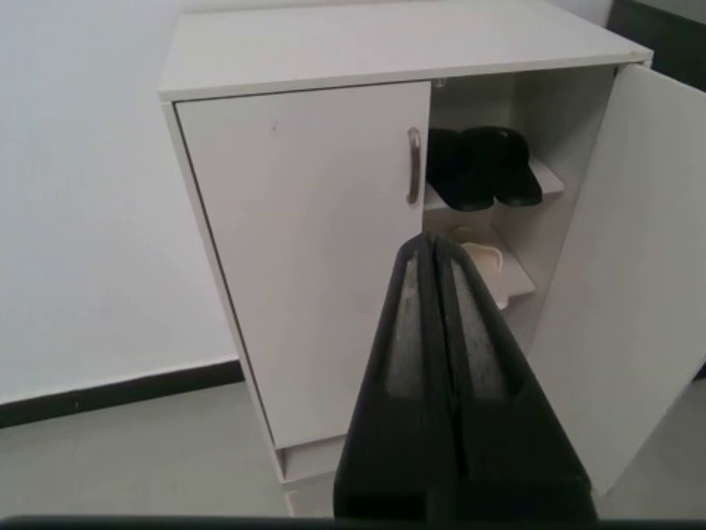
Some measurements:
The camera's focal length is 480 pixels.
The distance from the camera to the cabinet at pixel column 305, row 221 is fifty-seven centimetres.
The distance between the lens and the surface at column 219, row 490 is one hundred centimetres.
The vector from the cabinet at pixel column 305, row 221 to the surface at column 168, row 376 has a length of seventy-two centimetres.
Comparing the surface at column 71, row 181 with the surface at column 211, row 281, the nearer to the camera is the surface at column 71, row 181.
